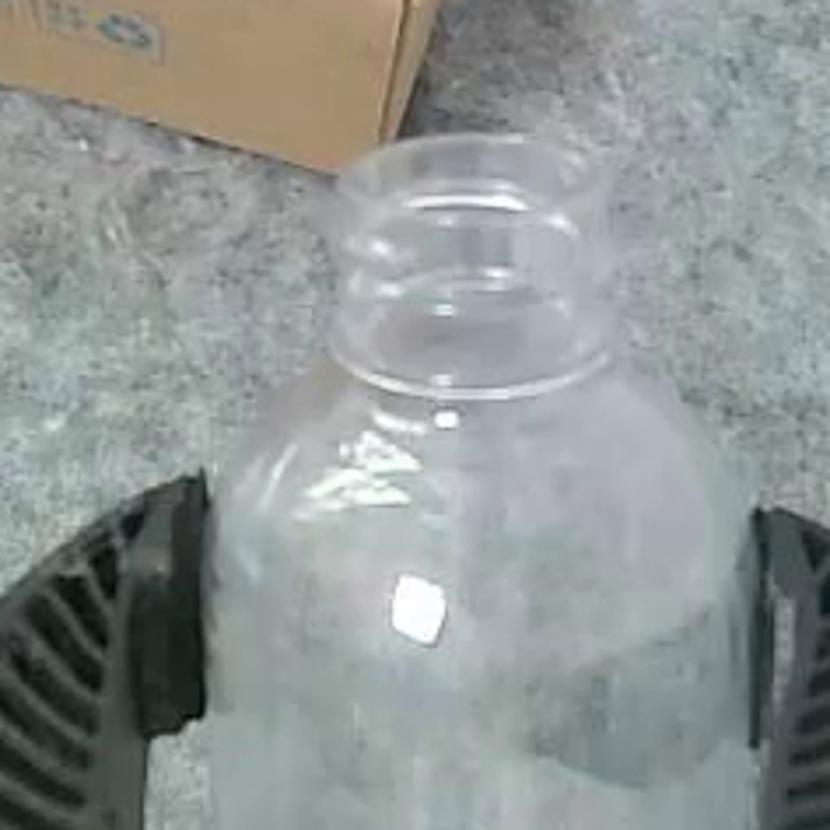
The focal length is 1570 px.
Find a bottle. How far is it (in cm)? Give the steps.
Location: (481, 586)
Edges: (211, 633), (751, 633)
Apparent size = 751 − 211 = 540 px
True size ≈ 4.6 cm
Depth = focal length × true size / apparent size = 1570 × 4.6 / 540 = 13.4 cm
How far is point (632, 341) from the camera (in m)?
0.242
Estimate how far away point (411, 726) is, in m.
0.132
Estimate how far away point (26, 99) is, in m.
0.253
